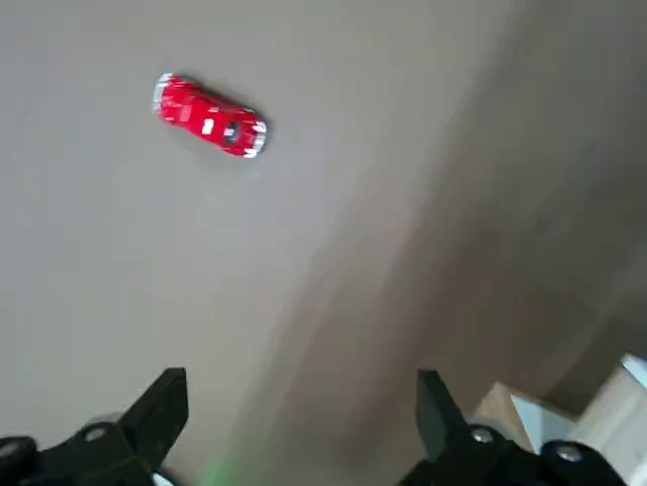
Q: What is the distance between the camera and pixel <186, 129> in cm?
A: About 38.6 centimetres.
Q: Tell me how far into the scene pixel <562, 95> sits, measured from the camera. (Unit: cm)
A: About 34.8 centimetres.
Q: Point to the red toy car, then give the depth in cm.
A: <211, 114>, 37.4 centimetres
